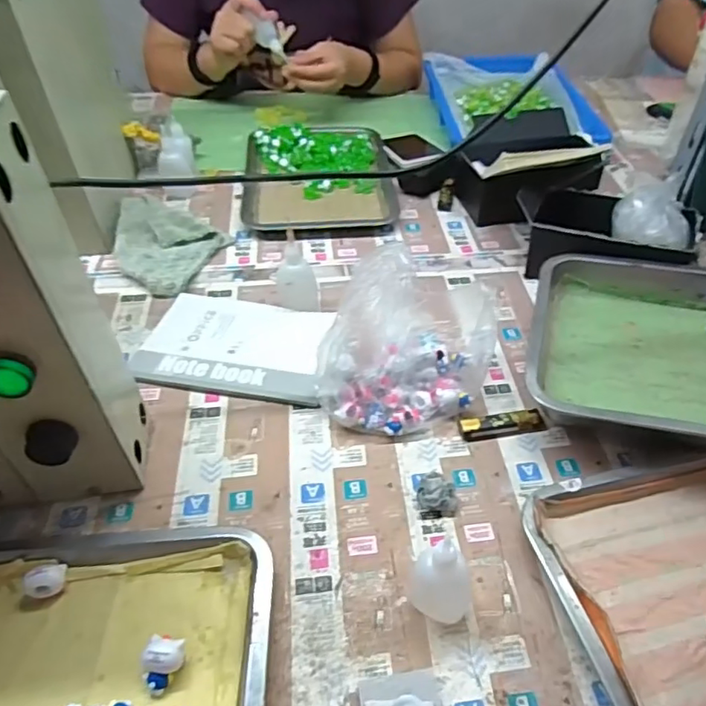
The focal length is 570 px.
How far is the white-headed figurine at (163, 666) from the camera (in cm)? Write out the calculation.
Endpoints: (157, 634), (157, 697)
Actual span ≈ 4.1 cm
Apparent span = 697 − 634 = 63 px
Depth = focal length × actual span / apparent span = 570 × 4.1 / 63 = 37.1 cm
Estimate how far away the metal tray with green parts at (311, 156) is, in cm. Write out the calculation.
Endpoints: (242, 190), (397, 191)
Actual span ≈ 22.8 cm
Apparent span = √((397 − 242)² + (191 − 190)²) = 155 px
Depth = focal length × actual span / apparent span = 570 × 22.8 / 155 = 83.8 cm
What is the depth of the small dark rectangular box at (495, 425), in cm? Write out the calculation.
Endpoints: (458, 430), (543, 420)
Actual span ≈ 8.0 cm
Apparent span = √((543 − 458)² + (430 − 420)²) = 86 px
Depth = focal length × actual span / apparent span = 570 × 8.0 / 86 = 53.0 cm
